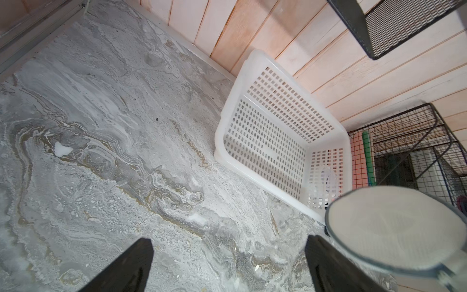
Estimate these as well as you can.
<question>How far is the basket @ (282, 142) displaced sideways from the gripper fingers in mm?</question>
<answer>right 148</answer>
<question>By how much should the gripper move forward to bring its tips level with the basket @ (282, 142) in mm? Leave out the unit.</question>
<answer>346</answer>
